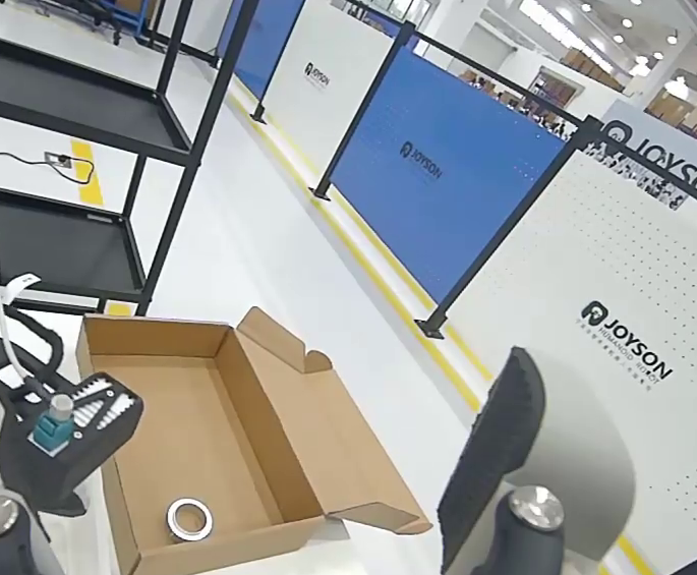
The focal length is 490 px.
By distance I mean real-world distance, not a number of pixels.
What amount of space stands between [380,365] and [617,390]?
824 mm

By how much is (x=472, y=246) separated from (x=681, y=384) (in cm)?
91.5

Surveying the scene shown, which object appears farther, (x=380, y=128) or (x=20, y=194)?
(x=380, y=128)

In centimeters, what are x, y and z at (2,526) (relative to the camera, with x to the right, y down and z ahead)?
(-5.5, 3.9, 6.8)

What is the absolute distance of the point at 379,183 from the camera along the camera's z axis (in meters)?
2.648

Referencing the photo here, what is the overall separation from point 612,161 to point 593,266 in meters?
0.416

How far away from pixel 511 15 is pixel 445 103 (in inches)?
116.58

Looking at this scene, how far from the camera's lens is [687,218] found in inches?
70.97

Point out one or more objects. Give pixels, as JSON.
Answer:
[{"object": "ring", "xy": [189, 519]}]

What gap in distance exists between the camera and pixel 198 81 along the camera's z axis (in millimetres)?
3527

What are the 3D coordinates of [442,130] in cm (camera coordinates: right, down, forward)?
(43.0, -70.9, 245.0)

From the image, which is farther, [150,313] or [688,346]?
[688,346]

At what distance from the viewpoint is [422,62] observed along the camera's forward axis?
2.573 m

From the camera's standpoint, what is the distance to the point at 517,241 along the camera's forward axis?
83.91 inches

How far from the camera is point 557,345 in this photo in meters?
1.969

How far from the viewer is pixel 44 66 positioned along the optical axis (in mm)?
870

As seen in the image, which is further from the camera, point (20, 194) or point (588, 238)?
point (588, 238)

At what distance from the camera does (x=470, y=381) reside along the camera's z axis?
2082 mm
